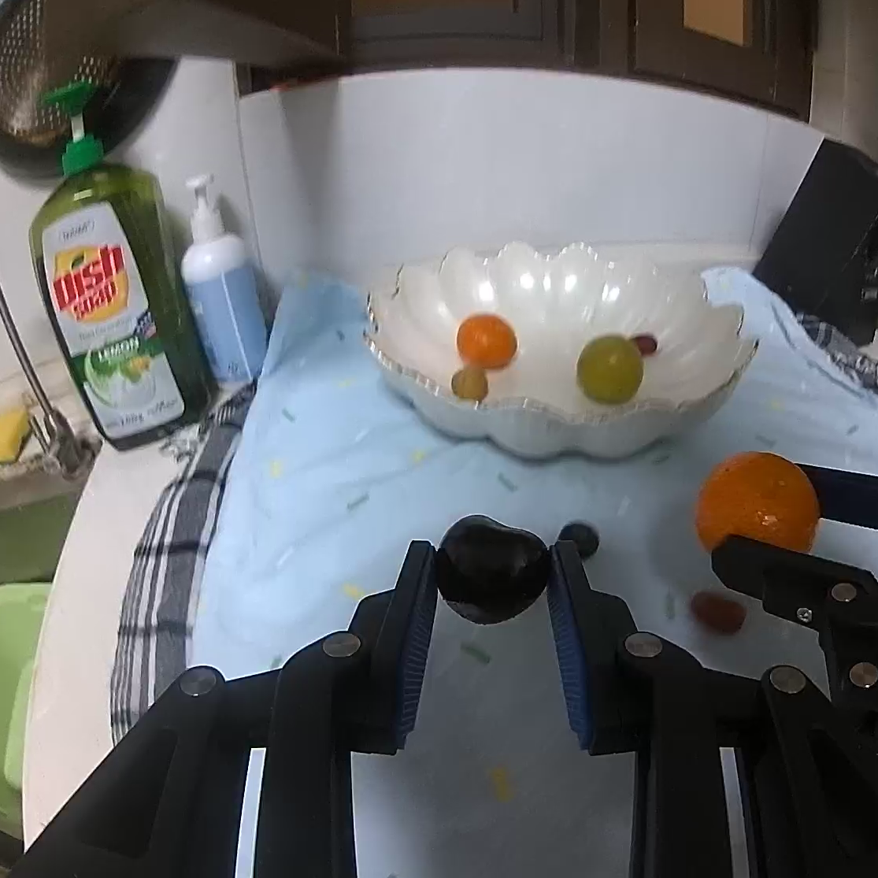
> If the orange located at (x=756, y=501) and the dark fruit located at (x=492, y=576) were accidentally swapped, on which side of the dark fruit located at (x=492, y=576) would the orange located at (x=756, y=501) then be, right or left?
left
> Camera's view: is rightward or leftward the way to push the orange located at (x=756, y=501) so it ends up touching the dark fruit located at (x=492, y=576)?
leftward
